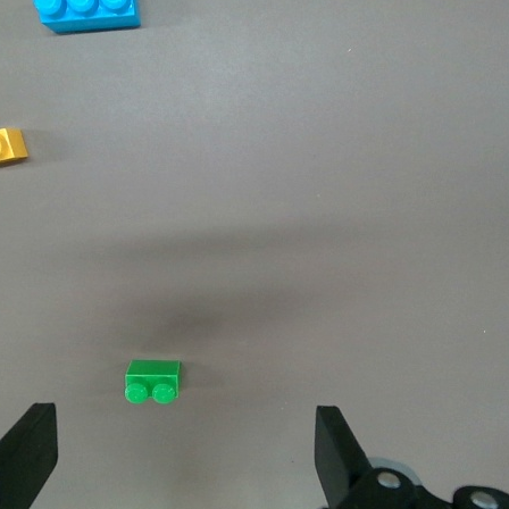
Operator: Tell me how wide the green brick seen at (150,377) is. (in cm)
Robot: 5 cm or so.
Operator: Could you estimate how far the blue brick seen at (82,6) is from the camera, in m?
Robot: 0.42 m, roughly.
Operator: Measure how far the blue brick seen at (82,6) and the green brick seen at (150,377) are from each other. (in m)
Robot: 0.41 m
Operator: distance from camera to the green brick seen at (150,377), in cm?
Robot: Estimated at 53 cm.
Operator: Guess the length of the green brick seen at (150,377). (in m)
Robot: Looks like 0.07 m.
